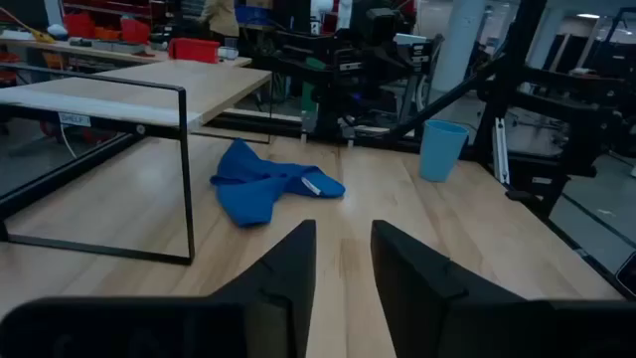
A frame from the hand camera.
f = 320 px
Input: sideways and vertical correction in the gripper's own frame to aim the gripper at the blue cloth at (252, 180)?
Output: 115 millimeters to the left, 110 millimeters down.
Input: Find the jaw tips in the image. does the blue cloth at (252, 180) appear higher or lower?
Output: Higher.
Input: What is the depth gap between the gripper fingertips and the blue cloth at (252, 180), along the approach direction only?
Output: 369 millimeters.
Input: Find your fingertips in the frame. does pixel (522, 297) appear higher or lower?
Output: Lower.
